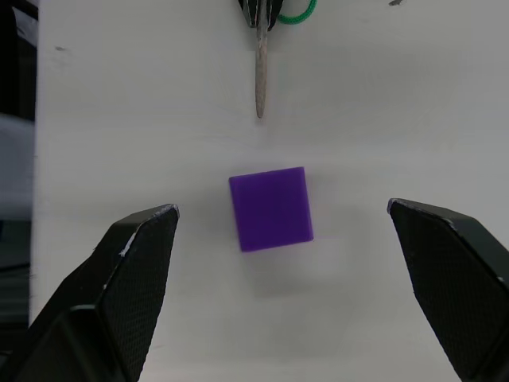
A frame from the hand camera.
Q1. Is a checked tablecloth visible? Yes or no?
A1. No

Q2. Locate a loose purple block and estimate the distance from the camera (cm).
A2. (x=270, y=208), 11.8 centimeters

